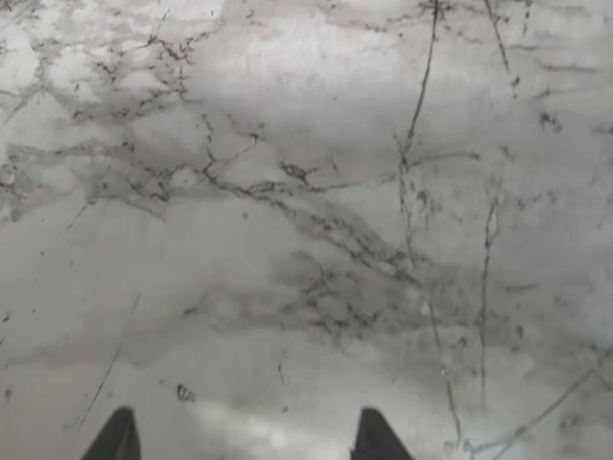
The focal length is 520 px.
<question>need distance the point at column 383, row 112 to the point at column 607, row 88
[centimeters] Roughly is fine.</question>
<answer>Just about 8 cm.</answer>
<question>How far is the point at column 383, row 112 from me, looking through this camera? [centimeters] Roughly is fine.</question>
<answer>Somewhere near 22 cm.</answer>
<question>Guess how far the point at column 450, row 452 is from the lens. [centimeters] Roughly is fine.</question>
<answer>Estimated at 18 cm.</answer>
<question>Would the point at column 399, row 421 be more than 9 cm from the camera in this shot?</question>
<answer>Yes.</answer>
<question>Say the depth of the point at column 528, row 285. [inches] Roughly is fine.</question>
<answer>It's 7 in away.</answer>
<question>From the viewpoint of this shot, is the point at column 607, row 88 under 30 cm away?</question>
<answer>Yes.</answer>
